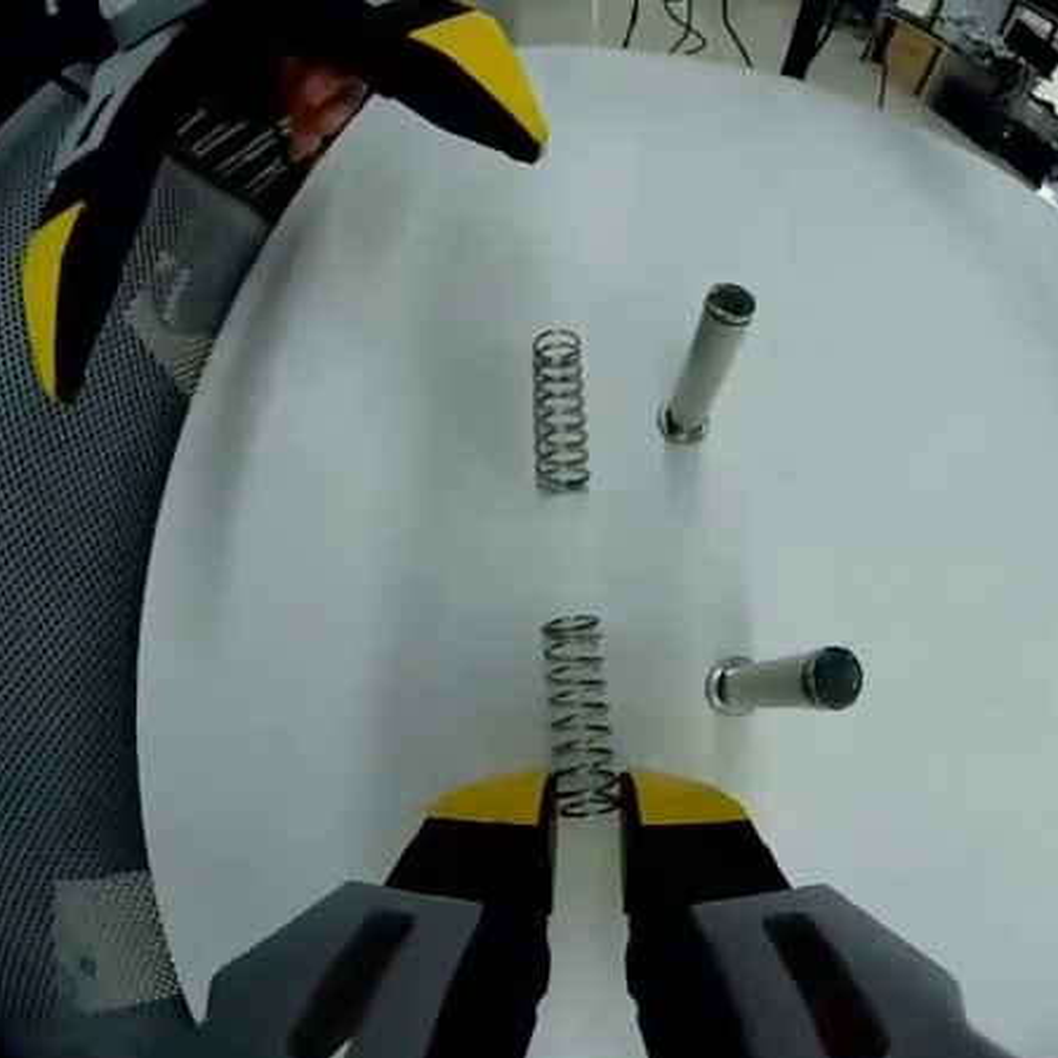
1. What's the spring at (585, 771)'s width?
The span of the spring at (585, 771) from edge to edge is 0.016 m.
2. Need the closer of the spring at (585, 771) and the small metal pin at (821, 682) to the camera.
Of the spring at (585, 771) and the small metal pin at (821, 682), nearest the camera position is the small metal pin.
